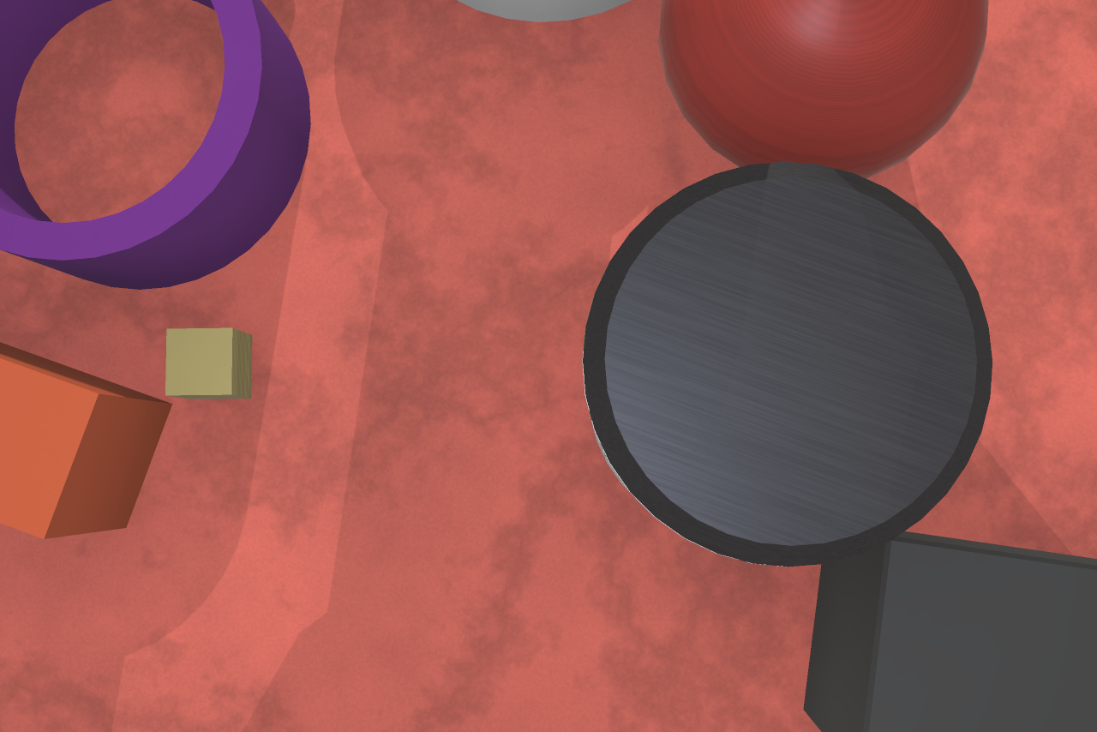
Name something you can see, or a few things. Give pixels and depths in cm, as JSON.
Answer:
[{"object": "block", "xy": [208, 363], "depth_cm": 31.0}]

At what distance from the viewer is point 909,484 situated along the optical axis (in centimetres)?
20.9

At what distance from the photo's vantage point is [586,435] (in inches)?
12.67

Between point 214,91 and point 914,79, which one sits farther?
point 214,91

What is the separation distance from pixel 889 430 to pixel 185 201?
0.17 meters

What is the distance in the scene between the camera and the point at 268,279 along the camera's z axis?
0.33 metres

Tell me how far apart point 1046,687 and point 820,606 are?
7.1 centimetres

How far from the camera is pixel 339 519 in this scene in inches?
12.72

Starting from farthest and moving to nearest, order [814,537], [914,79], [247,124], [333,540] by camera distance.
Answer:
1. [333,540]
2. [247,124]
3. [914,79]
4. [814,537]

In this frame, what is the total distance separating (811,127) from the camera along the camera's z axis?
0.27 m

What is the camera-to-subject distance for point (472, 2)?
0.32 metres

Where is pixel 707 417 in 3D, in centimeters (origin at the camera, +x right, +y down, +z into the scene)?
(2.8, 0.9, 21.1)

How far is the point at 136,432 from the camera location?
1.016ft

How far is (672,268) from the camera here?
214 mm

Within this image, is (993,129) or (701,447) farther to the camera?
(993,129)

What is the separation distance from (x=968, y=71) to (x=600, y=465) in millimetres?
135

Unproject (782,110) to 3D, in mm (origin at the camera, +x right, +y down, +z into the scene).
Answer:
(53, -58, 266)

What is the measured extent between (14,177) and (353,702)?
0.17 m
